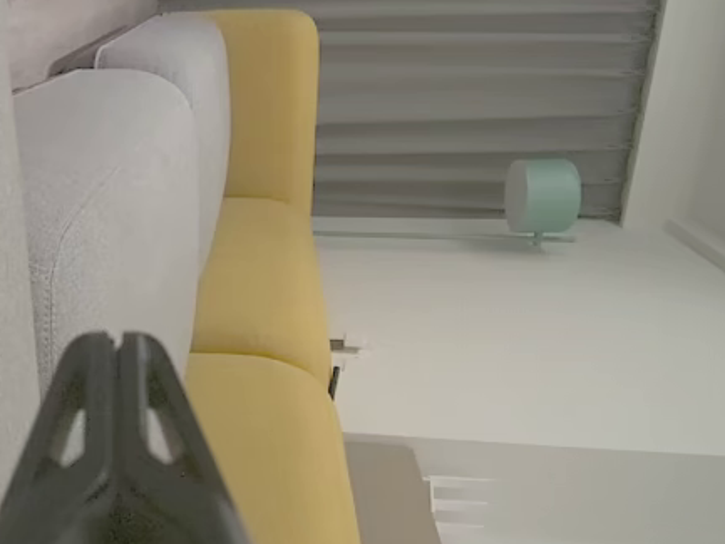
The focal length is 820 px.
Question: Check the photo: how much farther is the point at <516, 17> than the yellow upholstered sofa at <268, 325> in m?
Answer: 1.80

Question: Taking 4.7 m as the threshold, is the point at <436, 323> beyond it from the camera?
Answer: no

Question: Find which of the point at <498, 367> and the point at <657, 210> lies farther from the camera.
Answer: point at <657, 210>

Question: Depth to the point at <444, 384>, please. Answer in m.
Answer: 2.40

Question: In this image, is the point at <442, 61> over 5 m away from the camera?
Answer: no

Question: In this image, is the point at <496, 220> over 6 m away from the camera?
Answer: no

